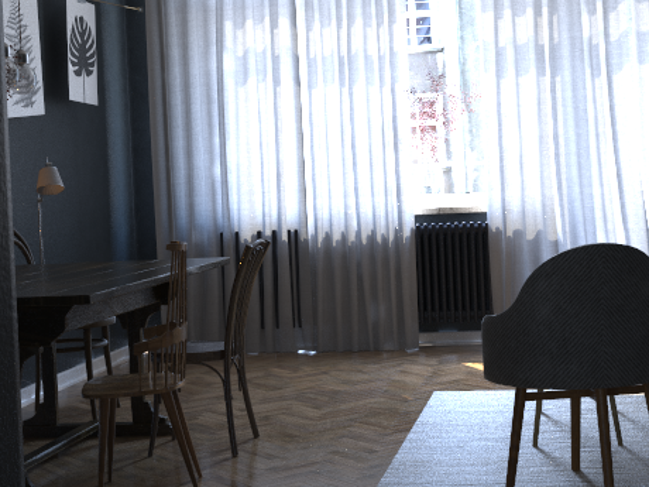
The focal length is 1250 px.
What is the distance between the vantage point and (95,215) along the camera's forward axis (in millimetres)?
7318

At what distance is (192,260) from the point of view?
536 cm

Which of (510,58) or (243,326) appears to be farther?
(510,58)

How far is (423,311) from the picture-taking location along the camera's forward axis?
24.6 ft

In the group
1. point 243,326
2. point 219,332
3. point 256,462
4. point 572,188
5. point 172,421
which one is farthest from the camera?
point 219,332

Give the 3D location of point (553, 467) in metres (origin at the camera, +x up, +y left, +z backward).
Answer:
(-0.78, -0.80, -4.37)

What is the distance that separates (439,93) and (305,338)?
168 cm

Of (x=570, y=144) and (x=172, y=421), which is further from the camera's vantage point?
(x=570, y=144)

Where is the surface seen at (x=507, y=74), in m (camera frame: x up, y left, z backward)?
(0.99, -1.07, -7.23)

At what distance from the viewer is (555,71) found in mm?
7160

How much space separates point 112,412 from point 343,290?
3.15m

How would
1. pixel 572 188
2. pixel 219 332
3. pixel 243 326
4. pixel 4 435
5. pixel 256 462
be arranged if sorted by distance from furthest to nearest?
pixel 219 332 > pixel 572 188 > pixel 243 326 > pixel 256 462 > pixel 4 435

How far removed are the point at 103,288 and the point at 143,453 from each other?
1121 millimetres

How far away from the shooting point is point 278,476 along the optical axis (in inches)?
177

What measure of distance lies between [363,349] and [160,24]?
233cm

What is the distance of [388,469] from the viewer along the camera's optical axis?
4.49 metres

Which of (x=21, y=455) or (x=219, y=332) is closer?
(x=21, y=455)

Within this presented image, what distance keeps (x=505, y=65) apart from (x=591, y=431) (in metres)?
2.91

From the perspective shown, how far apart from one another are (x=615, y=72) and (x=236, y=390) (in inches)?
111

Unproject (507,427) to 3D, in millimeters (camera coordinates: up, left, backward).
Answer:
(-745, -744, -5099)

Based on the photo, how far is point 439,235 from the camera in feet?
24.4

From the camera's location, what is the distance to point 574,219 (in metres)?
7.22

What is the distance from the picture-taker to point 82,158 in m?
7.15
